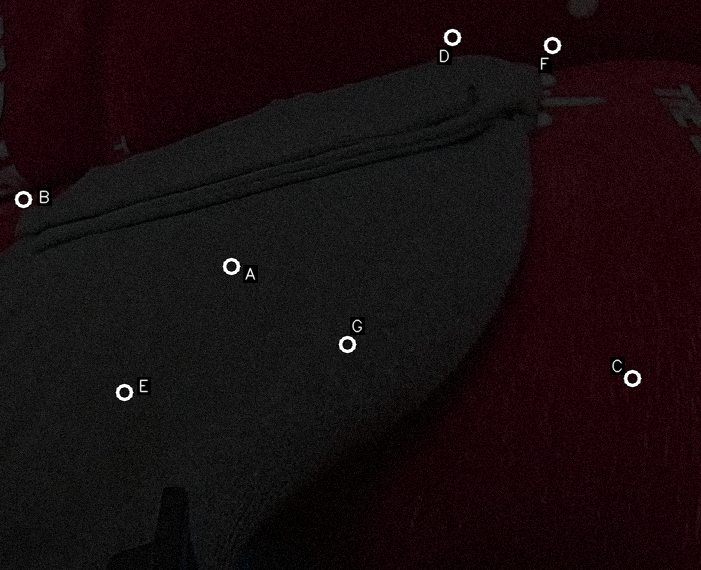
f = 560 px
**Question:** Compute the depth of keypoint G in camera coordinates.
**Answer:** 178 millimeters

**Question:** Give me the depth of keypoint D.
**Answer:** 488 millimeters

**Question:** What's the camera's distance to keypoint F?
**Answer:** 471 millimeters

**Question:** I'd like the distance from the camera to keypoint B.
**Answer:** 736 millimeters

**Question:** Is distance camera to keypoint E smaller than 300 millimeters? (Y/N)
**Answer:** Y

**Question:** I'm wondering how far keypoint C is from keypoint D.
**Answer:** 423 millimeters

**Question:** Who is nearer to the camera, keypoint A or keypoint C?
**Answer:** keypoint C

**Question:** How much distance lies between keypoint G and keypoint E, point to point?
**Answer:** 97 millimeters

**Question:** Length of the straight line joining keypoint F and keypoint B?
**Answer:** 735 millimeters

